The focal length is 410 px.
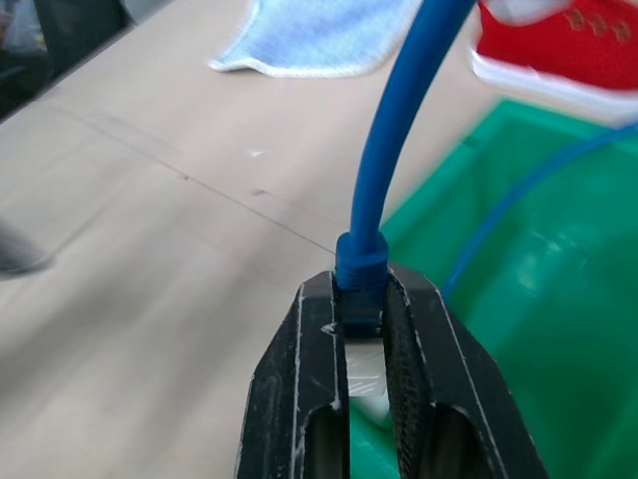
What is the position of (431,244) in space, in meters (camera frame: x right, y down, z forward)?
(0.051, 0.002, 0.187)

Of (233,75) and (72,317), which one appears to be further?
(233,75)

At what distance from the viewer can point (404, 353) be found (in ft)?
0.228

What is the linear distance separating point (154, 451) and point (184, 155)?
0.258 m

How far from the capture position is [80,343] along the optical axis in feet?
0.931

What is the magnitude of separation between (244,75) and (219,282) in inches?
10.68

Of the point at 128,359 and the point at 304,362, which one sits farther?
the point at 128,359

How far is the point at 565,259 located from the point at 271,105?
0.969 feet

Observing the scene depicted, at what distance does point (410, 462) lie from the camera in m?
0.064

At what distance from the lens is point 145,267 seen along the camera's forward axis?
12.31 inches

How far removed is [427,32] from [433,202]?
12.3cm

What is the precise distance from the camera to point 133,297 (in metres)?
0.297

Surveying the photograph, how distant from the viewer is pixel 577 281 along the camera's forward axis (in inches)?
8.22

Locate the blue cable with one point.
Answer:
(392,142)

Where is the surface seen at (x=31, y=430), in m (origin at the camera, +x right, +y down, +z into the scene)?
(-0.178, 0.118, 0.252)

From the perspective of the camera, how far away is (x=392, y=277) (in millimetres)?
85

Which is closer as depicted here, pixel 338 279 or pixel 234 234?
pixel 338 279

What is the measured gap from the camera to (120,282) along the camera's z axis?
0.310 meters
